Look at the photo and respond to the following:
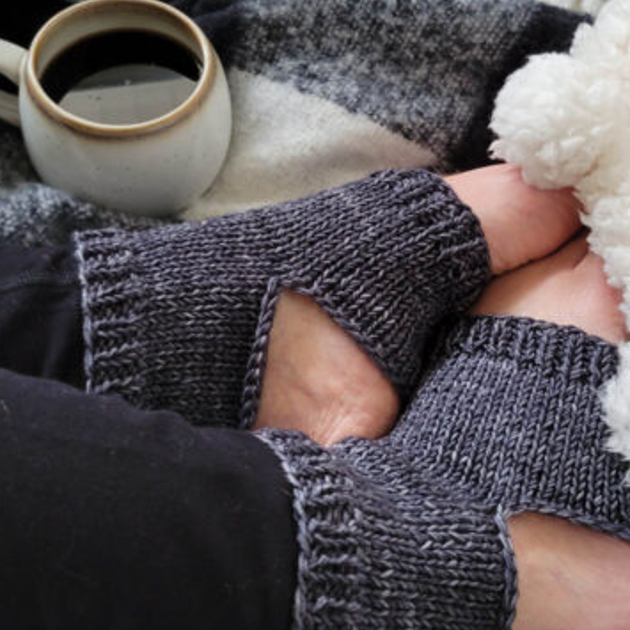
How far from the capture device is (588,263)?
2.38 ft

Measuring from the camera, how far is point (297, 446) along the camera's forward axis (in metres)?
0.58

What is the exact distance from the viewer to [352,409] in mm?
680

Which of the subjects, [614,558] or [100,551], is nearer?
[100,551]

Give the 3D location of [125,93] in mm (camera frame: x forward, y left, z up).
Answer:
(729, 113, 132)

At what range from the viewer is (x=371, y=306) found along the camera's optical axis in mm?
677

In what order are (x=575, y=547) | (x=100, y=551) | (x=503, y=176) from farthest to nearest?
(x=503, y=176) → (x=575, y=547) → (x=100, y=551)

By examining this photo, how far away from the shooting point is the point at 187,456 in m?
0.54

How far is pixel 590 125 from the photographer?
26.9 inches

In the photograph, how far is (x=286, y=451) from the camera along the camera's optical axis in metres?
0.57

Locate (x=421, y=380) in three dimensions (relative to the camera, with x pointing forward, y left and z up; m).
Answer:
(0.71, -0.06, -0.04)

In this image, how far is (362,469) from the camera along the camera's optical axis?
2.01 ft

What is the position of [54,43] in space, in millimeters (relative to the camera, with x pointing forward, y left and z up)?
(712, 151, 158)

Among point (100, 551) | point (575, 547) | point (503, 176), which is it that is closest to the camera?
point (100, 551)

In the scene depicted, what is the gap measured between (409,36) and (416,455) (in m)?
0.29

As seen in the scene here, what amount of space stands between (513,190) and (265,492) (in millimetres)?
274

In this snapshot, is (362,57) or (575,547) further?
(362,57)

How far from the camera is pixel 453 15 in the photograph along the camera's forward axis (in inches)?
30.9

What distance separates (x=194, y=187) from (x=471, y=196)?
17 centimetres

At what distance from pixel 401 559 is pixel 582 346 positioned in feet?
0.58

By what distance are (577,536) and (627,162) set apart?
0.22 meters

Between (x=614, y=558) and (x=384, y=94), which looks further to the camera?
(x=384, y=94)

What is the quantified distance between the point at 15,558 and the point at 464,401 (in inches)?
10.3
